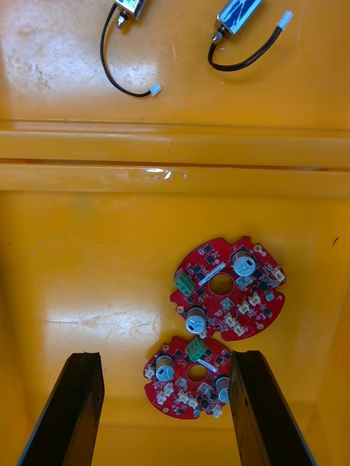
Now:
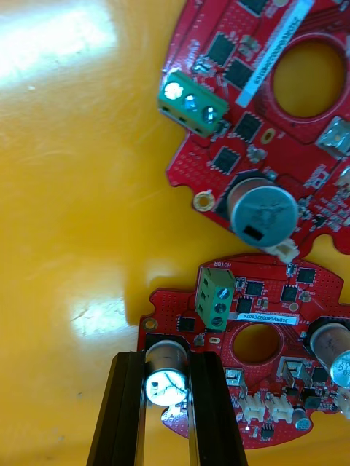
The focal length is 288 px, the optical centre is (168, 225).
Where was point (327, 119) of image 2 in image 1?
[224, 297]
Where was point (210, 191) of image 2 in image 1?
[183, 306]
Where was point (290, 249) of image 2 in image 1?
[203, 334]
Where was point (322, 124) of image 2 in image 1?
[223, 297]
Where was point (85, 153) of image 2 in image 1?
[144, 282]
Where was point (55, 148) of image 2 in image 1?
[134, 277]
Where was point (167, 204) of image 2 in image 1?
[167, 305]
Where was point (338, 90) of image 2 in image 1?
[231, 287]
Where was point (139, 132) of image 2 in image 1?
[164, 280]
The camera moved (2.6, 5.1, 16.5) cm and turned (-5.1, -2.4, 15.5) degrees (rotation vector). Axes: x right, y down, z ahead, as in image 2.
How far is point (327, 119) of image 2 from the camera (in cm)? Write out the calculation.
Match in image 1: (224, 297)
Lens distortion: small
With the camera's turn undone = (224, 297) rotated by (5.1, 2.4, -15.5) degrees = (249, 252)
Parallax in y = 252 - 119 = 133 px
Pixels from centre = 252 - 225 = 27 px
Depth = (focal length × move down - pixels from centre × move ahead) / parallax = (288 × 5.1 - 27 × 16.5) / 133 = (1468.8 - 445.5) / 133 = 1023.3 / 133 = 7.7 cm
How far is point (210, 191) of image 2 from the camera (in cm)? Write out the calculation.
Match in image 1: (183, 306)
Lens distortion: small
With the camera's turn undone = (183, 306) rotated by (5.1, 2.4, -15.5) degrees = (212, 271)
Parallax in y = 271 - 191 = 80 px
Pixels from centre = 271 - 225 = 46 px
Depth = (focal length × move down - pixels from centre × move ahead) / parallax = (288 × 5.1 - 46 × 16.5) / 80 = (1468.8 - 759) / 80 = 709.8 / 80 = 8.9 cm
